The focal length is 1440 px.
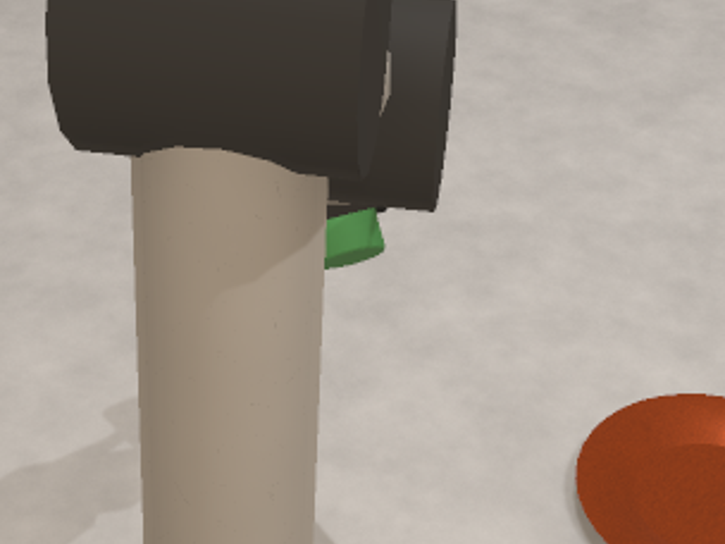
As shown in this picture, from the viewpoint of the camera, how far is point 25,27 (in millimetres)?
1743

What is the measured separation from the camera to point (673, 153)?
1567mm

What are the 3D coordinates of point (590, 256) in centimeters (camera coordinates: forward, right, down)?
(141.3, 22.4, -1.5)

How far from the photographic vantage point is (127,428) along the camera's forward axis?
1.20 m

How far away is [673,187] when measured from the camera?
1.51m

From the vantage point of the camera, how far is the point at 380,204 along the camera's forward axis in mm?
724

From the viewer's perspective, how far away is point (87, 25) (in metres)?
0.53

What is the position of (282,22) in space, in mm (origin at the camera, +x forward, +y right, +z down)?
(527, -28, -89)

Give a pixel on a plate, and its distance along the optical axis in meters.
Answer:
[719,497], 1.149 meters

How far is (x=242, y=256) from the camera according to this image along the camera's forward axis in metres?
0.58

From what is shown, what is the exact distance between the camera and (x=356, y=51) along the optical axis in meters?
0.52
